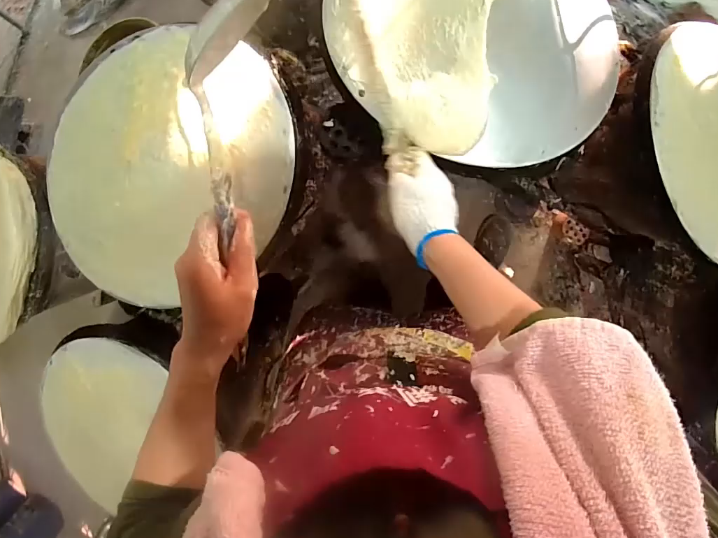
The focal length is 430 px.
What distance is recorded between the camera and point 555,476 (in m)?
0.188

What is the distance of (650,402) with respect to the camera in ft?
0.671

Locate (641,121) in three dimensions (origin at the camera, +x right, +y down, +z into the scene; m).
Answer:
(0.402, -0.225, 0.496)

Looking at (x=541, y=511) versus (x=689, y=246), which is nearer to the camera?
(x=541, y=511)

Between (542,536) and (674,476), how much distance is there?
8.5 centimetres

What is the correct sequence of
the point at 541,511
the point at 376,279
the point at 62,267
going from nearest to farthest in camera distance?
the point at 541,511 → the point at 62,267 → the point at 376,279

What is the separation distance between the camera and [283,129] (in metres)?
0.492

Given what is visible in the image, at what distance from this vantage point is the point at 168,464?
317 mm

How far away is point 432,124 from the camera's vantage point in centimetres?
47.3

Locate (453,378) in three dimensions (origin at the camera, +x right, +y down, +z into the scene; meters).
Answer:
(0.098, 0.111, 0.427)

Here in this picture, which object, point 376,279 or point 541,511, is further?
point 376,279

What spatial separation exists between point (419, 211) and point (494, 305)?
12.0 cm

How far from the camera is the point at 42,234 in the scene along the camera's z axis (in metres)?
0.615

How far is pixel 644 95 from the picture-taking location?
0.475 meters

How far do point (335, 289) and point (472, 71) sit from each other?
932 mm

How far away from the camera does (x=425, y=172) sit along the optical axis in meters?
0.458

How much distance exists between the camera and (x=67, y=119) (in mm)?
497

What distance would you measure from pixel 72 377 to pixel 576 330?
0.710 m

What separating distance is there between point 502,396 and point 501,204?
109.3cm

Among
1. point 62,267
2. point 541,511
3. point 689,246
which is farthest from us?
point 62,267

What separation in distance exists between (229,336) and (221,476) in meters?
0.130

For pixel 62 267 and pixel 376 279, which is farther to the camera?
pixel 376 279

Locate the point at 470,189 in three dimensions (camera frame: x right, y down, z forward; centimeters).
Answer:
(33.1, -24.1, 124.2)
